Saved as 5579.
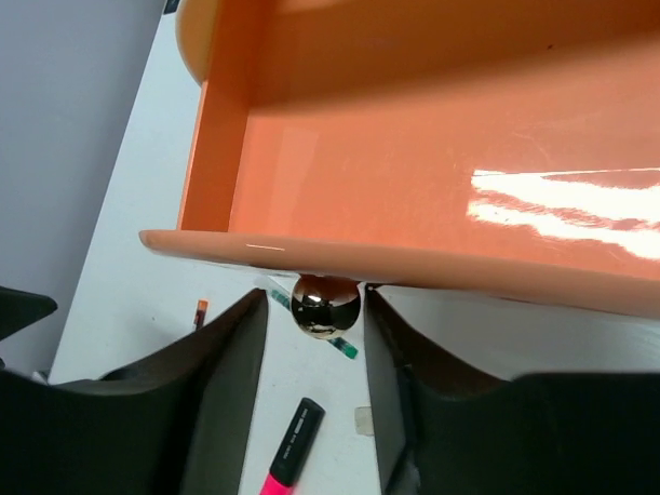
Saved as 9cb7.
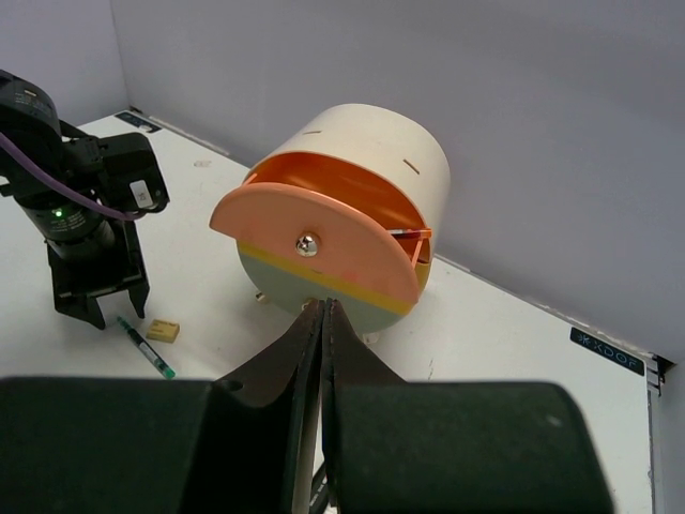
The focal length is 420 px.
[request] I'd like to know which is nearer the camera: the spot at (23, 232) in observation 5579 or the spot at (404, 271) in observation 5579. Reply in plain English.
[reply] Of the spot at (404, 271) in observation 5579 and the spot at (23, 232) in observation 5579, the one nearer the lens is the spot at (404, 271) in observation 5579.
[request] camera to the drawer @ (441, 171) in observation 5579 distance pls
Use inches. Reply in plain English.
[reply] The z-distance from the camera to the drawer @ (441, 171) in observation 5579 is 6.1 inches.
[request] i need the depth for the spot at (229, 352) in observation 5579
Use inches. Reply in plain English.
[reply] Looking through the camera, the spot at (229, 352) in observation 5579 is about 3.9 inches away.
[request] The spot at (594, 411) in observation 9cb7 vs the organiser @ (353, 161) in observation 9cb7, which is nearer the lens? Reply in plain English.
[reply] Between the organiser @ (353, 161) in observation 9cb7 and the spot at (594, 411) in observation 9cb7, the nearer to the camera turns out to be the organiser @ (353, 161) in observation 9cb7.
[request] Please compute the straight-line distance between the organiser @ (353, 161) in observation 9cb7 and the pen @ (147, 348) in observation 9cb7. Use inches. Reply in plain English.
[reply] The organiser @ (353, 161) in observation 9cb7 and the pen @ (147, 348) in observation 9cb7 are 13.0 inches apart.
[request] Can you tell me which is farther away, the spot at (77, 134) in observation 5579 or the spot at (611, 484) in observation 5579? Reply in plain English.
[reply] From the camera's viewpoint, the farther of the spot at (77, 134) in observation 5579 and the spot at (611, 484) in observation 5579 is the spot at (77, 134) in observation 5579.
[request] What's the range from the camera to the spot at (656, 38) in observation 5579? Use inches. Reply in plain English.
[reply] In camera coordinates, the spot at (656, 38) in observation 5579 has a depth of 4.8 inches.
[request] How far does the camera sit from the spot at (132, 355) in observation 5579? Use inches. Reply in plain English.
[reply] The spot at (132, 355) in observation 5579 sits 22.6 inches from the camera.
